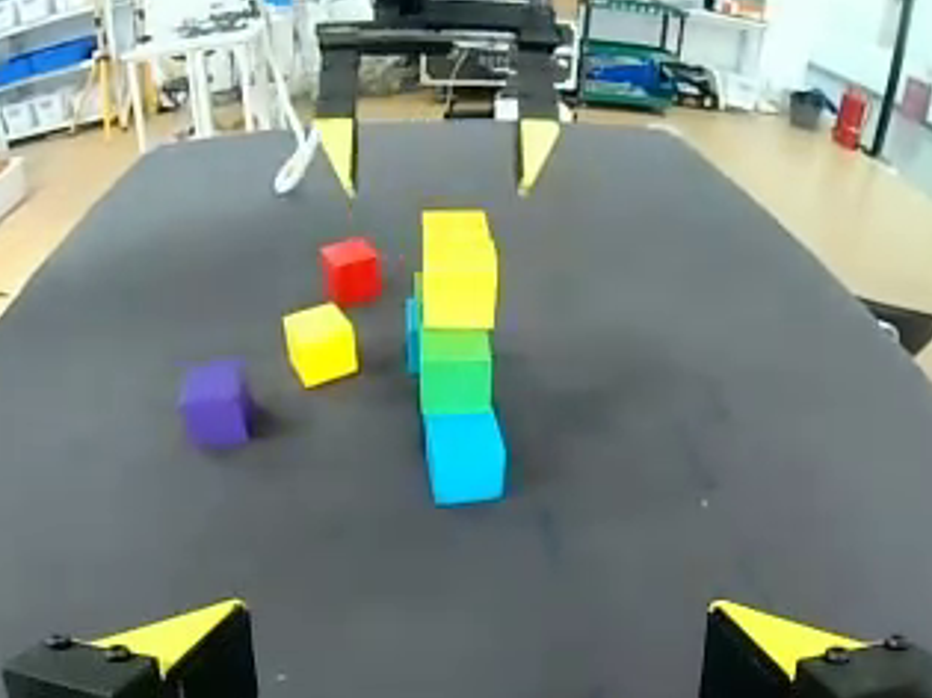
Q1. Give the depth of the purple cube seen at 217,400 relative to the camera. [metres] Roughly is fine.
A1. 0.27 metres

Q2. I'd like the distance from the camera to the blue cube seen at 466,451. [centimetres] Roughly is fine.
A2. 26 centimetres

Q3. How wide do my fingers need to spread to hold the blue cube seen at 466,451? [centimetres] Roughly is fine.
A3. 3 centimetres

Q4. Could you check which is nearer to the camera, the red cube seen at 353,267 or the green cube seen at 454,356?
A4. The green cube

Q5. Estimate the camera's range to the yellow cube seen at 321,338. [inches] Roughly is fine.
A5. 12 inches

